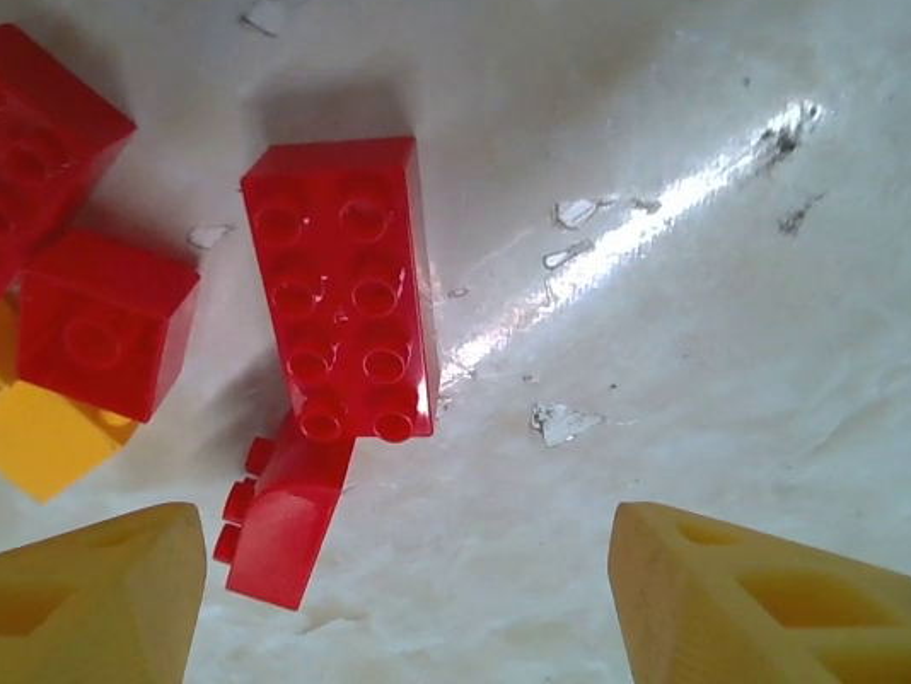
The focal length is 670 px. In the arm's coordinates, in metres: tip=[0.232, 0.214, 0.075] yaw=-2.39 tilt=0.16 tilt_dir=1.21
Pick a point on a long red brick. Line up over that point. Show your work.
Long red brick: pixel (343, 284)
Spot straight below the gripper: (444, 305)
Offset right in the picture ≈ -0.019 m
Offset up in the picture ≈ 0.010 m
Picture right, in the arm's axes = (cos(yaw), sin(yaw)) = (cos(-2.39), sin(-2.39)) = (-0.731, -0.683)
Picture up, in the arm's axes = (-sin(yaw), cos(yaw)) = (0.683, -0.731)
Move = offset right × picture right + offset up × picture up = -0.019 × (-0.731, -0.683) + 0.010 × (0.683, -0.731) = (0.021, 0.006) m
Goal = tip + move = (0.232, 0.214) + (0.021, 0.006) = (0.253, 0.220) m
Distance to move = √(0.021² + 0.006²) = 0.022 m
Lined up already (within 0.02 m)? 0.022 ≥ 0.02, so no
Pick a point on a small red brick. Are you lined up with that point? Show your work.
Small red brick: pixel (284, 522)
Spot straight below the gripper: (444, 305)
Offset right in the picture ≈ -0.033 m
Offset up in the picture ≈ -0.046 m
Picture right, in the arm's axes = (cos(yaw), sin(yaw)) = (cos(-2.39), sin(-2.39)) = (-0.731, -0.683)
Picture up, in the arm's axes = (-sin(yaw), cos(yaw)) = (0.683, -0.731)
Move = offset right × picture right + offset up × picture up = -0.033 × (-0.731, -0.683) + (-0.046) × (0.683, -0.731) = (-0.007, 0.056) m
Goal = tip + move = (0.232, 0.214) + (-0.007, 0.056) = (0.225, 0.270) m
Distance to move = √((-0.007)² + 0.056²) = 0.056 m
Lined up (within 0.02 m)? 0.056 ≥ 0.02, so no
